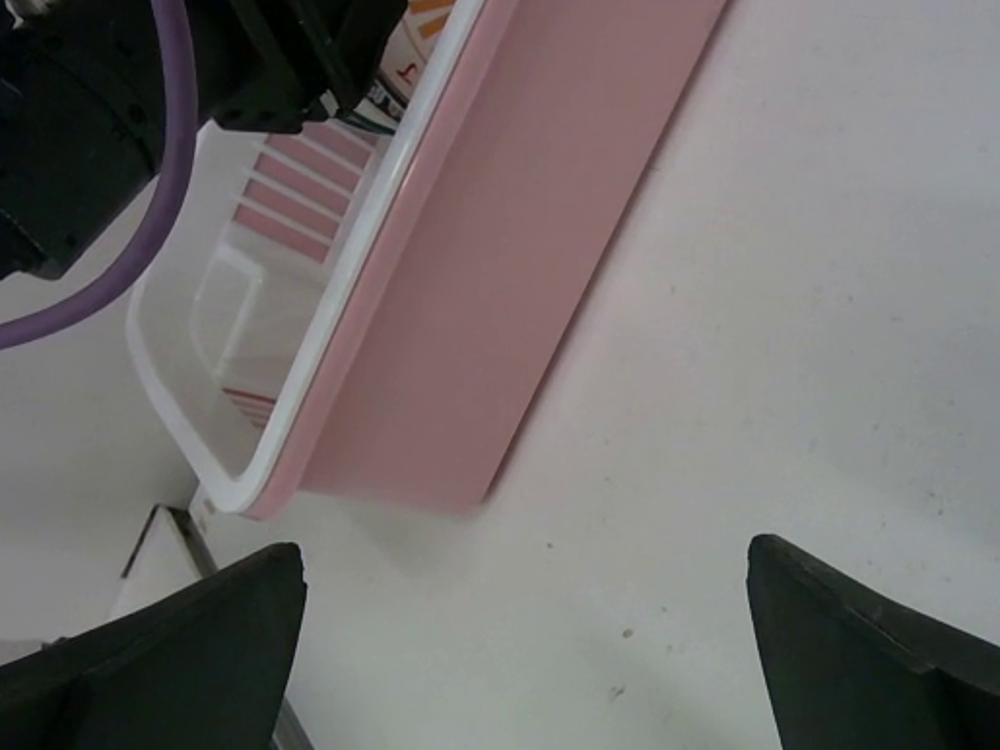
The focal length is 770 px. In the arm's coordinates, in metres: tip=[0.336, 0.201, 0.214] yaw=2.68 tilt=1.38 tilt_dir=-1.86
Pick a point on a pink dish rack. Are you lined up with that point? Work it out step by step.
Pink dish rack: at (350, 313)
Going straight down, the gripper lands at: (884, 672)
Error right in the image ≈ -0.139 m
Error up in the image ≈ 0.147 m
Image right, in the arm's axes = (cos(yaw), sin(yaw)) = (cos(2.68), sin(2.68)) = (-0.895, 0.445)
Image up, in the arm's axes = (-sin(yaw), cos(yaw)) = (-0.445, -0.895)
Move = error right · image right + error up · image up = -0.139 · (-0.895, 0.445) + 0.147 · (-0.445, -0.895) = (0.059, -0.193) m
New position = tip + move = (0.336, 0.201) + (0.059, -0.193) = (0.395, 0.008) m
Distance to move = √(0.059² + (-0.193)²) = 0.202 m
Lined up (within 0.02 m)? 0.202 ≥ 0.02, so no
